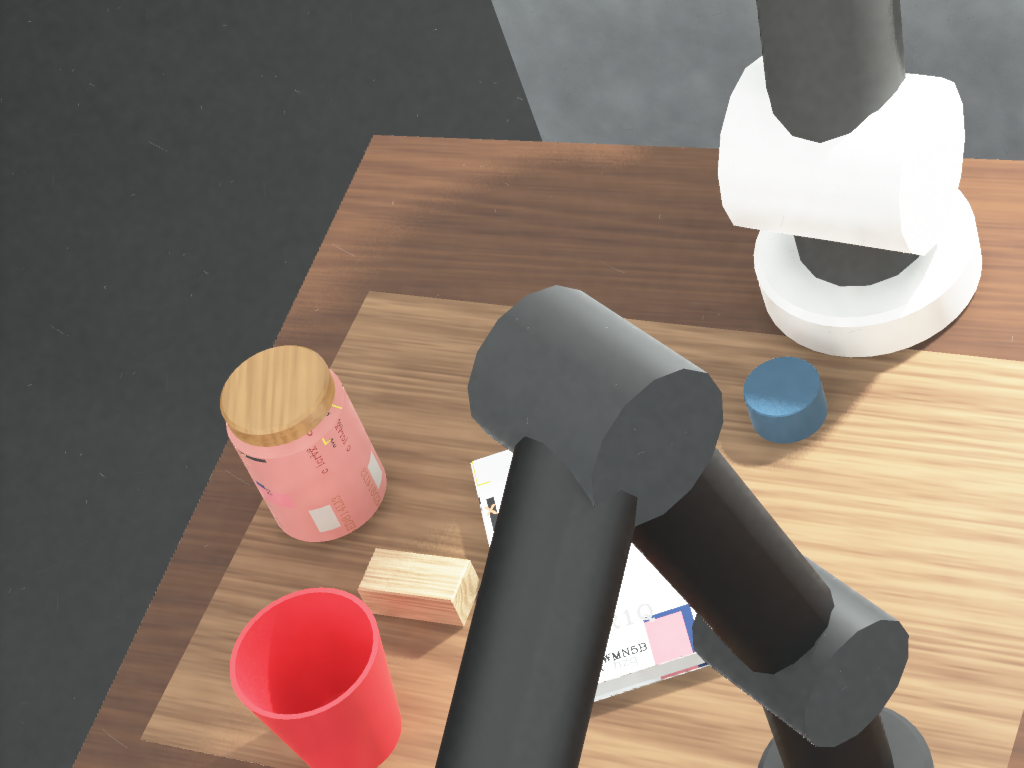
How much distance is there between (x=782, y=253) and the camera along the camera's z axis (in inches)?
58.17

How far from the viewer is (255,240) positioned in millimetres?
2849

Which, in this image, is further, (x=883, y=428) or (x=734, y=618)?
(x=883, y=428)

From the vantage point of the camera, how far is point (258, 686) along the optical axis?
1.347m

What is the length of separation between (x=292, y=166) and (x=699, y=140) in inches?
41.68

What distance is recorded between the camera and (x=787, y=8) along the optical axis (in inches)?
52.28

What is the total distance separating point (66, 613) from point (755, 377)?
1.298 m

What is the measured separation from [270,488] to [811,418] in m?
0.314

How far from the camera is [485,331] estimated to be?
155.2 centimetres

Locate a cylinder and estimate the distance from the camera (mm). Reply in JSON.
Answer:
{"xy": [785, 399], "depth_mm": 1417}

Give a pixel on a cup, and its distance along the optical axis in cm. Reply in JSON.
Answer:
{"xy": [314, 671], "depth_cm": 138.1}

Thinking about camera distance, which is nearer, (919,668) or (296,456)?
(919,668)

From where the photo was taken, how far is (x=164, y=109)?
10.000 ft

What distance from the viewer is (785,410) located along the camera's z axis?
141.1 cm

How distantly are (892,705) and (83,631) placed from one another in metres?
1.396

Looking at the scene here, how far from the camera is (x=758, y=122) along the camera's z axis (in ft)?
4.559

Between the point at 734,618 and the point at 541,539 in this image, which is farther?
the point at 734,618

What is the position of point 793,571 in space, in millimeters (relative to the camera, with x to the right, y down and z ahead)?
(123, 82, 1080)

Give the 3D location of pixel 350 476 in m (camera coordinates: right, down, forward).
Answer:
(-0.094, 0.054, 1.442)
